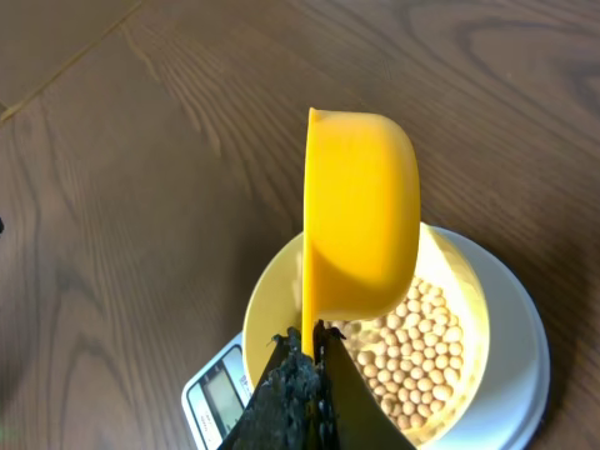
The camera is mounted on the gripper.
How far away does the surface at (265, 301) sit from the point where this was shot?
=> 22.5cm.
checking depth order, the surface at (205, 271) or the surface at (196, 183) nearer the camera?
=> The surface at (205, 271).
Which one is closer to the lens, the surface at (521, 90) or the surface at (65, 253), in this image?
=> The surface at (521, 90).
